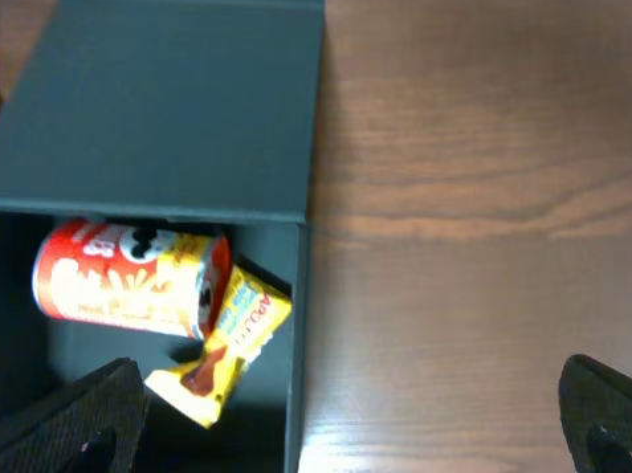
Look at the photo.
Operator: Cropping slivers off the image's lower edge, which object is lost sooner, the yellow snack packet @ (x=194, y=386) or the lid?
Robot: The yellow snack packet.
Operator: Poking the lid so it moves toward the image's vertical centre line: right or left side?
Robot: Left.
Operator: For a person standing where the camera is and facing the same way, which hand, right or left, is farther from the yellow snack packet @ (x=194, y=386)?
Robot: Right.
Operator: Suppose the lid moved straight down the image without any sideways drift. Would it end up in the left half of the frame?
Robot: Yes.
